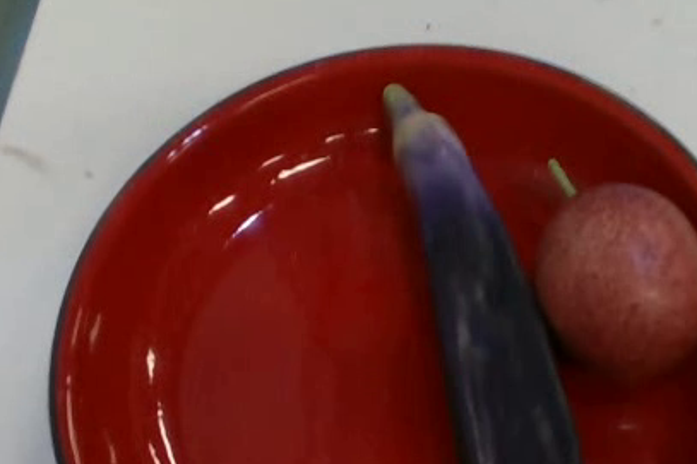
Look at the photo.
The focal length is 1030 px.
Moving the eggplant near x=495, y=380 which way, right or left, would make it less off-centre in the picture?
[A] left
[B] right
=> A
Exchanging the eggplant near x=495, y=380 with the round pink fruit near x=624, y=278, does the eggplant near x=495, y=380 travel toward the image's left or right side?
[A] left
[B] right
=> B
